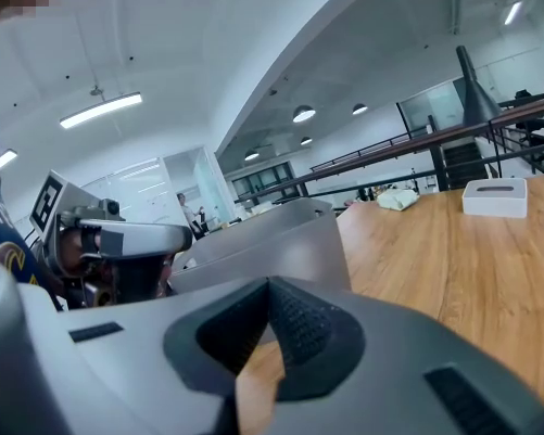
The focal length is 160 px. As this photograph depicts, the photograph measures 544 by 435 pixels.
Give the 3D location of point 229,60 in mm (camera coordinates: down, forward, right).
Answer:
(-2128, 1584, -582)

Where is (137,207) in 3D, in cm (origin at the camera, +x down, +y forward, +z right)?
(-11.0, 247.2, -244.8)

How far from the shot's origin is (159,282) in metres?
0.153

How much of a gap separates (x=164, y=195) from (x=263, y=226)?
3.028m

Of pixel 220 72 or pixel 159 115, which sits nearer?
pixel 220 72

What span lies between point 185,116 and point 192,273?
3721 millimetres

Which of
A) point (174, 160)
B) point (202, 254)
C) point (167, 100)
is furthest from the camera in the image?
point (174, 160)

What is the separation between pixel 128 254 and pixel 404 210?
82.7 cm

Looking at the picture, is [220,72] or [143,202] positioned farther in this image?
[143,202]

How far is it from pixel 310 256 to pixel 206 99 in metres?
3.569

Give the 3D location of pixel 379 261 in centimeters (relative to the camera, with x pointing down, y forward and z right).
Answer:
(13.3, 41.8, 30.3)

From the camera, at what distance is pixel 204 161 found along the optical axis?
10.681 feet

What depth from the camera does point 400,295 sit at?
29.0 cm

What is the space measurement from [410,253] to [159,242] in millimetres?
549

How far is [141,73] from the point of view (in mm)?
1509

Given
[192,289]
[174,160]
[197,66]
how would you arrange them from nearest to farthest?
[192,289], [197,66], [174,160]

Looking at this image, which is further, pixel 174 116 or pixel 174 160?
pixel 174 160

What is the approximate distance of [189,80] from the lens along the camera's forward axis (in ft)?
7.065

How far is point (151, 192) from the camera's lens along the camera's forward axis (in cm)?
261.1

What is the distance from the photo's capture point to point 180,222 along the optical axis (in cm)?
289.4

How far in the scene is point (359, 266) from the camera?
444mm

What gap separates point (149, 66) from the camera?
1.478 m

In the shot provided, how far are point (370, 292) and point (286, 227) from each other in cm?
29.5
